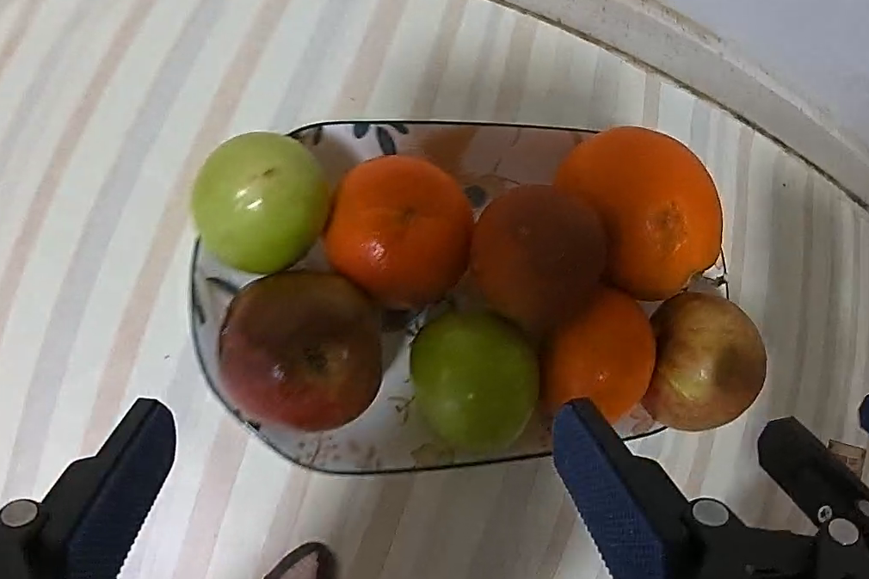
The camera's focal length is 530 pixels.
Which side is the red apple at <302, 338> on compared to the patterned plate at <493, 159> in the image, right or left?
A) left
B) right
A
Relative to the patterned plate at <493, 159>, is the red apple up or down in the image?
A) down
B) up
A
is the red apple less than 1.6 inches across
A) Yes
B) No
B
